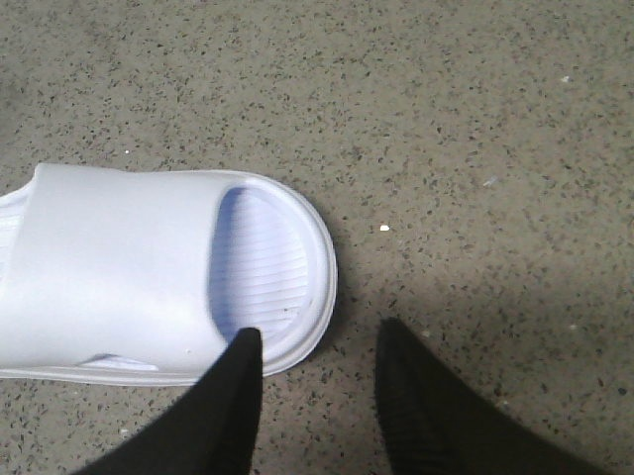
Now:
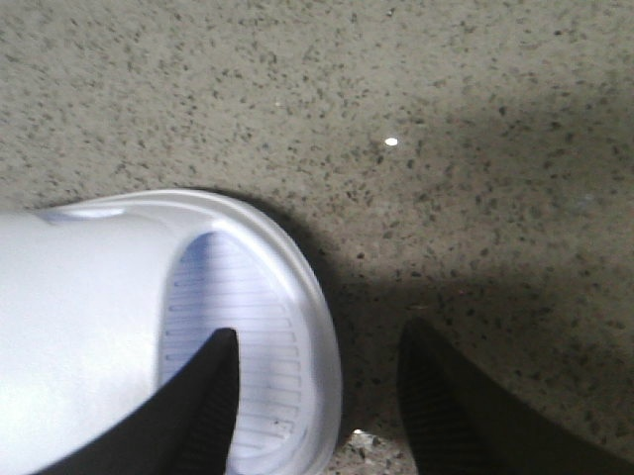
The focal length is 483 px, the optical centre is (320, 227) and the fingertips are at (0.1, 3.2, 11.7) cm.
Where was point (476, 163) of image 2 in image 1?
[423, 159]
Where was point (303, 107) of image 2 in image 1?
[307, 126]
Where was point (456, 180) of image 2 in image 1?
[410, 169]
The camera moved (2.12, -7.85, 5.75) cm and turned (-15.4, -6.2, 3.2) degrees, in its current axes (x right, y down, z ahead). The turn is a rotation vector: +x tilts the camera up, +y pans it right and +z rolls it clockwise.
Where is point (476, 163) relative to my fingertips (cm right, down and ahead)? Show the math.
Match in image 1: (423, 159)
Lens distortion: small
Without the rotation = (423, 159) rotated by (15.4, 6.2, -3.2) degrees = (482, 5)
Parallax in y = 5 - 163 = -158 px
Pixels from centre = 5 - 227 = -222 px
Depth = (focal length × move down - pixels from centre × move ahead) / parallax = (483 × (-7.85) - (-222) × 5.75) / (-158) = (-3791.55 - (-1276.5)) / (-158) = -2515.05 / (-158) = 15.9 cm
Right of the camera = (x - centre x) × depth / focal length = (476 - 320) × 15.9 / 483 = 5.1 cm
Down from the camera = (y - centre y) × depth / focal length = (163 - 227) × 15.9 / 483 = -2.1 cm
From the fingertips = (right, down, depth) - fingertips = (5.1, -2.1, 15.9) - (0.1, 3.2, 11.7) = (5.0, -5.3, 4.2) cm
Would the fingertips close on that exact spot? no
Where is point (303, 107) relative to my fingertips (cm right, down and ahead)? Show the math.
Match in image 1: (307, 126)
Lens distortion: small
Without the rotation = (307, 126) rotated by (15.4, 6.2, -3.2) degrees = (351, -22)
Parallax in y = -22 - 107 = -129 px
Pixels from centre = -22 - 227 = -249 px
Depth = (focal length × move down - pixels from centre × move ahead) / parallax = (483 × (-7.85) - (-249) × 5.75) / (-129) = (-3791.55 - (-1431.75)) / (-129) = -2359.8 / (-129) = 18.3 cm
Right of the camera = (x - centre x) × depth / focal length = (303 - 320) × 18.3 / 483 = -0.6 cm
Down from the camera = (y - centre y) × depth / focal length = (107 - 227) × 18.3 / 483 = -4.5 cm
From the fingertips = (right, down, depth) - fingertips = (-0.6, -4.5, 18.3) - (0.1, 3.2, 11.7) = (-0.7, -7.7, 6.6) cm
Would the fingertips close on that exact spot? no
